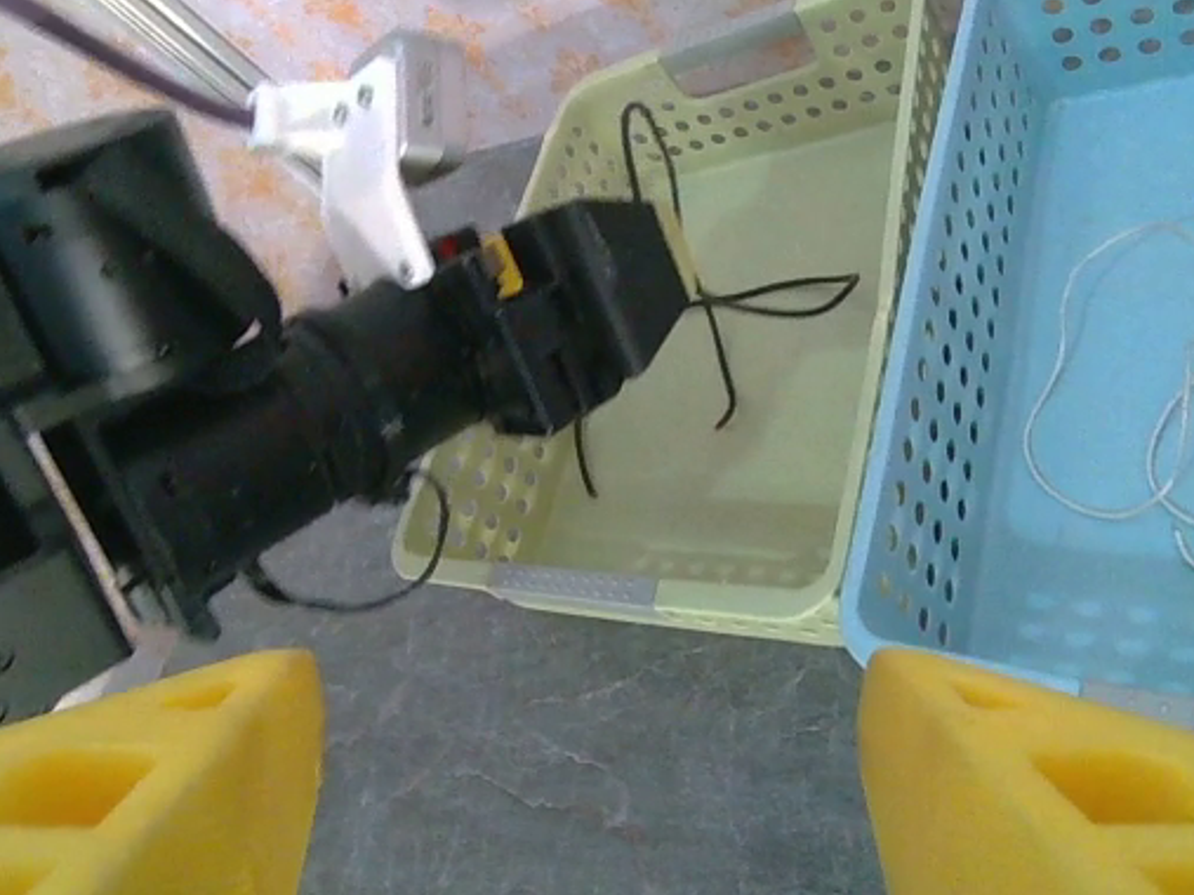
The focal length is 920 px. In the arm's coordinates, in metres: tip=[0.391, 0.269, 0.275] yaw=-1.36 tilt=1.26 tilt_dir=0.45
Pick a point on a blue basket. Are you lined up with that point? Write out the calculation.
Blue basket: at (936, 378)
Where the gripper would land if lowered vertically: below the picture
Offset right in the picture ~ 0.007 m
Offset up in the picture ~ 0.164 m
Picture right, in the arm's axes = (cos(yaw), sin(yaw)) = (cos(-1.36), sin(-1.36)) = (0.209, -0.978)
Picture up, in the arm's axes = (-sin(yaw), cos(yaw)) = (0.978, 0.209)
Move = offset right * picture right + offset up * picture up = 0.007 * (0.209, -0.978) + 0.164 * (0.978, 0.209) = (0.162, 0.027) m
Target = tip + move = (0.391, 0.269) + (0.162, 0.027) = (0.553, 0.296) m
Distance to move = sqrt(0.162**2 + 0.027**2) = 0.164 m
Lined up (within 0.02 m)? 0.164 >= 0.02, so no
